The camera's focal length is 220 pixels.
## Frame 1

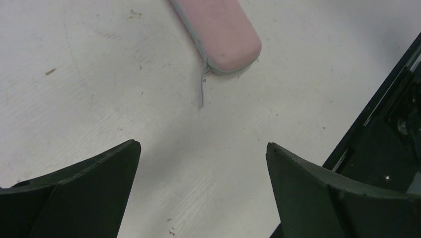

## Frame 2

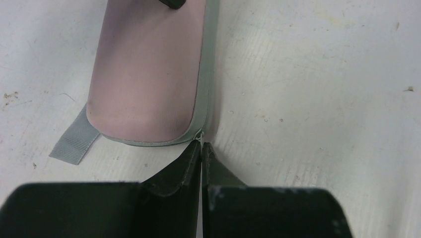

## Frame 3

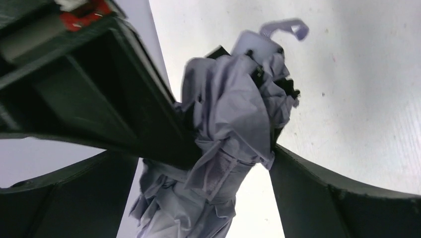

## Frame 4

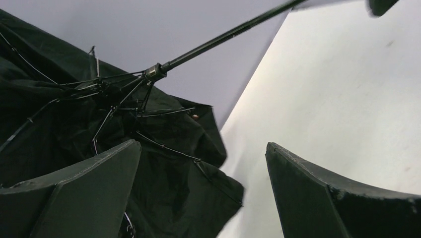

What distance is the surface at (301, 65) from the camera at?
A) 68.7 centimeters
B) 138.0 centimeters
A)
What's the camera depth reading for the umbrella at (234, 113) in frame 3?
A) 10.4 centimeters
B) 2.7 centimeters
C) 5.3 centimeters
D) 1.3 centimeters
A)
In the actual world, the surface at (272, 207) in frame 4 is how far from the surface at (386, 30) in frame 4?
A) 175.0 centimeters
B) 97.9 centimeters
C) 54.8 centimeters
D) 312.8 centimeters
C)
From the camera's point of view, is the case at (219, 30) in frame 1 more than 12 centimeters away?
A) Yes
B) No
A)
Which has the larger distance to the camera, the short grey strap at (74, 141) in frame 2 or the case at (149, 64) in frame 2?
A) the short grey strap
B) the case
A)
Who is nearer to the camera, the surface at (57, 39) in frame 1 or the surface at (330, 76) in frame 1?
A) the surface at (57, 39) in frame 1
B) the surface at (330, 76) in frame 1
A)
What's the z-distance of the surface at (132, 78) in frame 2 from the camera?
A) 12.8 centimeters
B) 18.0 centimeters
A)
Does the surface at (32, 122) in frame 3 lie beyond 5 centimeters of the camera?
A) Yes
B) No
A)
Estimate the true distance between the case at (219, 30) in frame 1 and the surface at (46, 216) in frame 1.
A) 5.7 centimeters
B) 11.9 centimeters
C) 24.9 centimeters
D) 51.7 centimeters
C)
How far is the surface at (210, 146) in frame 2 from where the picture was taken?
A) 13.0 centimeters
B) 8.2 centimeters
A)
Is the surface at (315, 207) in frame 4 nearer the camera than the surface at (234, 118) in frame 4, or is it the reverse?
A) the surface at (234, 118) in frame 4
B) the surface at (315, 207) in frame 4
B)
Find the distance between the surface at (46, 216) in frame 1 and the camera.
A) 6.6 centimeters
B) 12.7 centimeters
A)
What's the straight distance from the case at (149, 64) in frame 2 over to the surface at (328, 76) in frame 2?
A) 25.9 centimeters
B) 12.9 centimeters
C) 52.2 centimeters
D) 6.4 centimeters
B)
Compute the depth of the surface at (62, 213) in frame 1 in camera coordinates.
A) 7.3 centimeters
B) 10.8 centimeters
A)
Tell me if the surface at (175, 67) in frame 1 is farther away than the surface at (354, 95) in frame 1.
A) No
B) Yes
A)
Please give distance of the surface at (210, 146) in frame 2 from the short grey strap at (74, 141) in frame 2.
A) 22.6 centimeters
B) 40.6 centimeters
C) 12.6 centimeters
C)
